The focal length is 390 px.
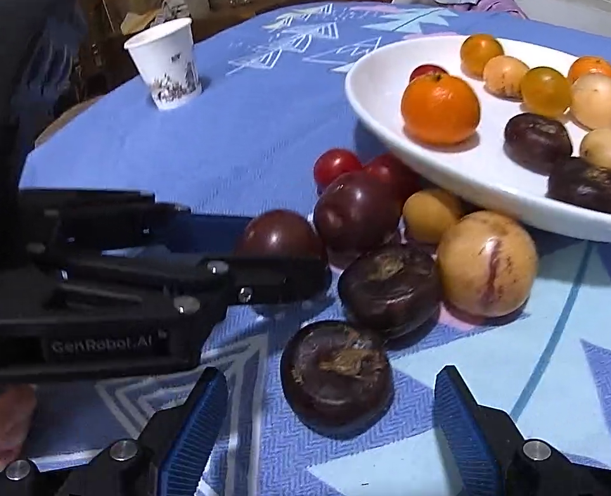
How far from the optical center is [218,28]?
1108 mm

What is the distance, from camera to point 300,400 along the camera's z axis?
0.407 ft

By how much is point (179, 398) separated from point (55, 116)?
2.230 m

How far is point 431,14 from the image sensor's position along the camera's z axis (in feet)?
1.502

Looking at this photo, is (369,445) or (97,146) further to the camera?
(97,146)

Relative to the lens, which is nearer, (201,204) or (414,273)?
(414,273)

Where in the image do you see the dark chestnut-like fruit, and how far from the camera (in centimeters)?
[337, 374], 12.6 centimeters

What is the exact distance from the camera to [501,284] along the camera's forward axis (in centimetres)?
13.2

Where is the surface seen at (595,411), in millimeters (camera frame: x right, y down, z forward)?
(110, 61, 108)

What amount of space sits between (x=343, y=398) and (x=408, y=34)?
0.434 meters

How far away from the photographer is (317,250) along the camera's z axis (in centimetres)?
15.8

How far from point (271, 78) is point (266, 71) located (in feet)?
0.082

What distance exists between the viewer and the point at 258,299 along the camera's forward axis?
0.135 m

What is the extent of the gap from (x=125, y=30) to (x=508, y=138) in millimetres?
1763

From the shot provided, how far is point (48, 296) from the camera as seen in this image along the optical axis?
82mm

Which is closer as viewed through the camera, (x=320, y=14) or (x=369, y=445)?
(x=369, y=445)

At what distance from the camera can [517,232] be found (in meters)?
0.137

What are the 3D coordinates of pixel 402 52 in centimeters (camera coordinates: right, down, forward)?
(7.4, -15.8, 27.7)
